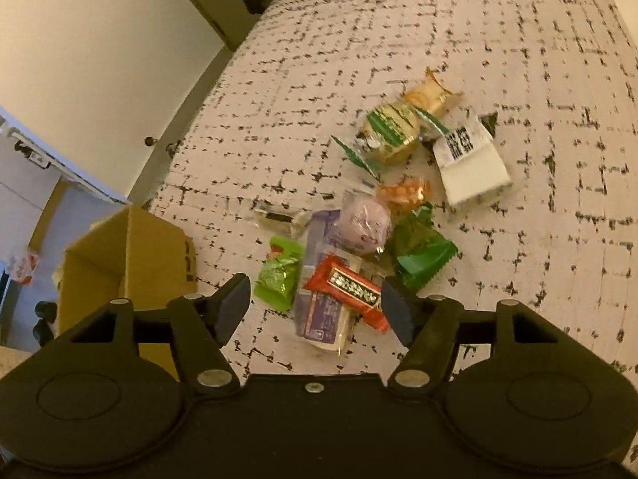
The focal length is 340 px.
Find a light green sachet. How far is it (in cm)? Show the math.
Position in the image: (278, 274)
Edges: (269, 306), (292, 240)
Size in pixels = sqrt((292 - 269)**2 + (306 - 240)**2) = 70 px
True size ~ 6.2 cm
Distance = focal length * true size / size in pixels = 340 * 6.2 / 70 = 30.1 cm
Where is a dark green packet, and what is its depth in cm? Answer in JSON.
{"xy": [422, 254], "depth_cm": 21.0}
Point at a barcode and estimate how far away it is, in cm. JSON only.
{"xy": [460, 142], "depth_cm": 24.3}
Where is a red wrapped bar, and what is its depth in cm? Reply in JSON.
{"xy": [348, 292], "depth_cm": 22.4}
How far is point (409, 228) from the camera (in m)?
0.229
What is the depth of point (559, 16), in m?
0.266
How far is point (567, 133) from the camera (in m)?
0.213
